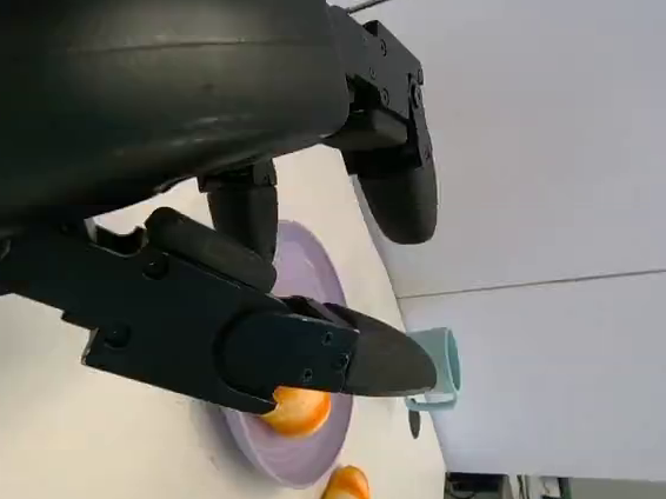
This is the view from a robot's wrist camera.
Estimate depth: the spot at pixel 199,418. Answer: 288 mm
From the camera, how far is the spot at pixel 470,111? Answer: 531 mm
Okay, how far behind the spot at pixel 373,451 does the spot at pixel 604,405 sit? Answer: 111 mm
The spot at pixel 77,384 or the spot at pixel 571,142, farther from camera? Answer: the spot at pixel 571,142
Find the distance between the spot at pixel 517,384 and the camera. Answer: 684 mm
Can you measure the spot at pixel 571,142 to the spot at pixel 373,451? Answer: 416 mm
